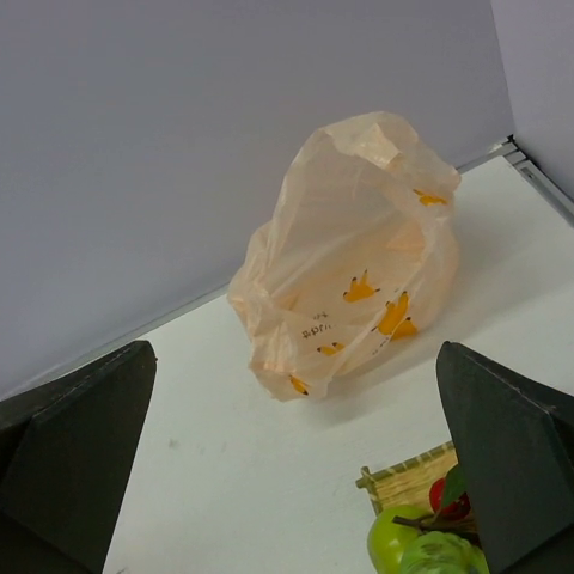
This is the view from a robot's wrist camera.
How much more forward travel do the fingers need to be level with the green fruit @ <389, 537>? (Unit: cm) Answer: Around 1.8 centimetres.
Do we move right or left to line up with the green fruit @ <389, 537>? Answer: Right.
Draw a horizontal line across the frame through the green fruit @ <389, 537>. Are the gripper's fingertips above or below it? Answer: Above.
